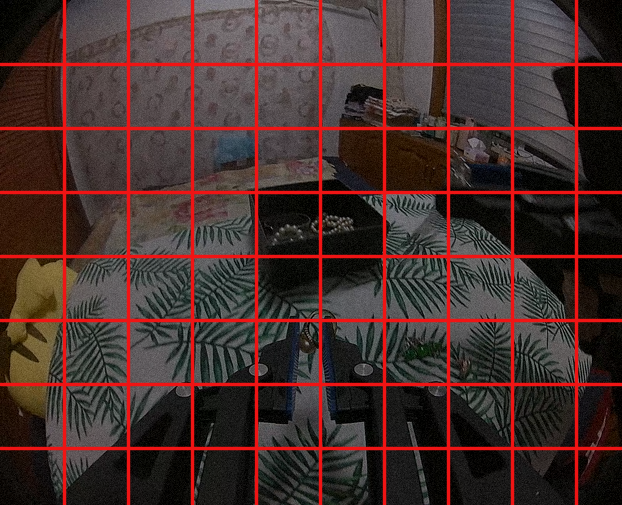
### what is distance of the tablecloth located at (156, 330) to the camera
I'd say 19.3 cm.

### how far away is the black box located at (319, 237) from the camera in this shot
Close to 21.5 cm.

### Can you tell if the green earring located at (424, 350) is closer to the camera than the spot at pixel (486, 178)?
no

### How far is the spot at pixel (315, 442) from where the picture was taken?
Its depth is about 13.4 cm.

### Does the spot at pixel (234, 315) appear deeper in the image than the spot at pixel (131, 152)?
no

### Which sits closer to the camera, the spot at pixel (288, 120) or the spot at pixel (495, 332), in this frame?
That's the spot at pixel (495, 332).

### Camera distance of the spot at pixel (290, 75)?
154.8 cm.

